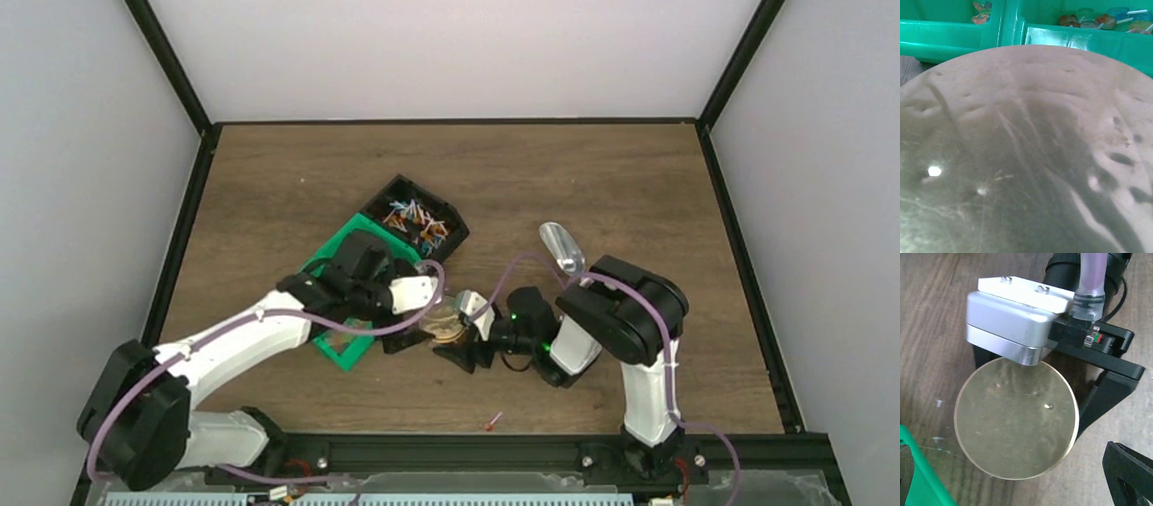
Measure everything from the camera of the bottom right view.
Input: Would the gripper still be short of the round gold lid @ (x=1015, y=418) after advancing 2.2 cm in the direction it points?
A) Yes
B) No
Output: A
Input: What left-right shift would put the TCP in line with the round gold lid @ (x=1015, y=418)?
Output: Right 0.5 cm.
